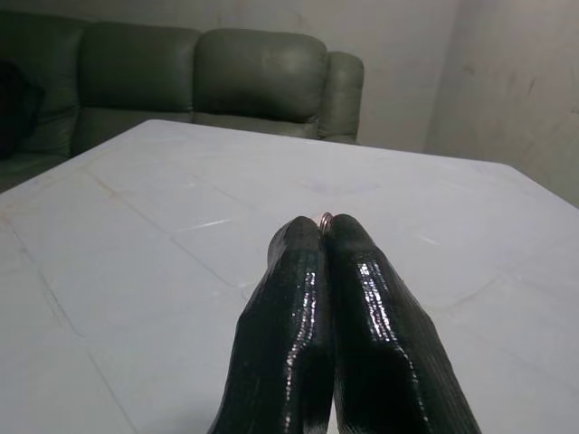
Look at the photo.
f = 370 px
i need the depth for the surface at x=152, y=174
[centimeters] 49.7 cm
Would you say the surface at x=299, y=184 lies more than 20 cm from where the camera is? yes
Not the pixel distance, the real one: how far is the surface at x=366, y=278 from the surface at x=152, y=174 in centimeters? 47.7 cm
Is the surface at x=366, y=278 nearer to the point the photo was taken from than the surface at x=161, y=403? yes
Depth to the surface at x=59, y=351, please. [centimeters] 22.1 cm
quick check: the surface at x=133, y=278 or the surface at x=501, y=279 closer to cam? the surface at x=133, y=278
